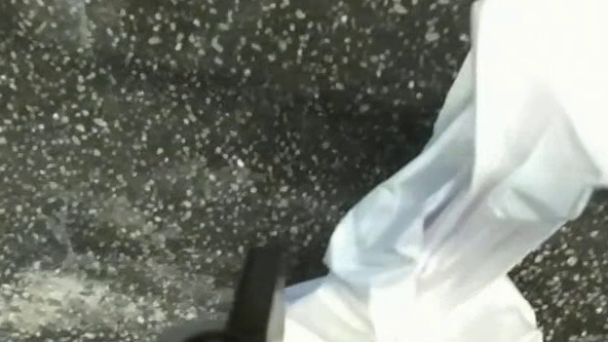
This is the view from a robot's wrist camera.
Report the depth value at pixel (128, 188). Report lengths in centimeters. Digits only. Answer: 26.0
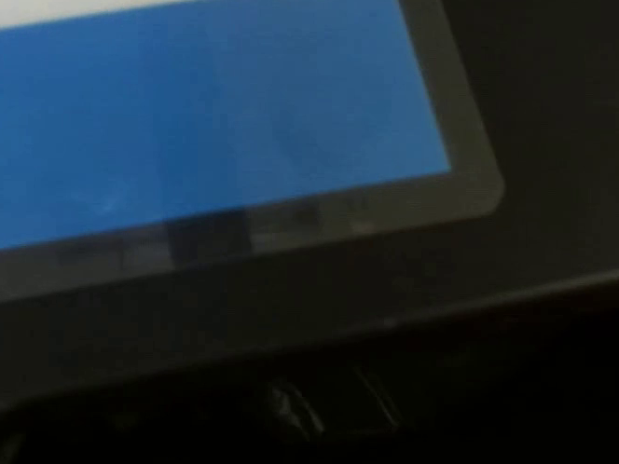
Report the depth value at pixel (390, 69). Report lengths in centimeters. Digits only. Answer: 11.0
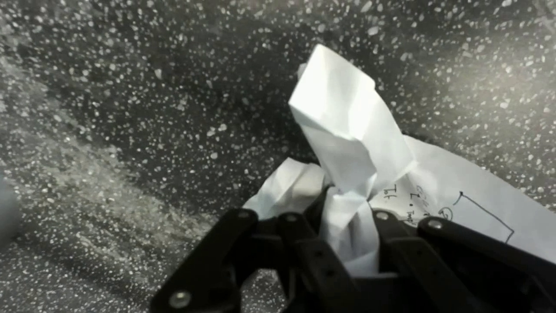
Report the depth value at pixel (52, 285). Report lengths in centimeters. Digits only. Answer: 22.8
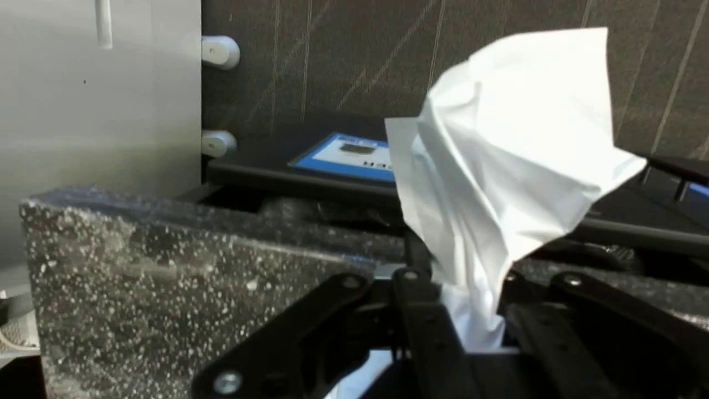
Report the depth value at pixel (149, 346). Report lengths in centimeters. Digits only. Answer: 22.6
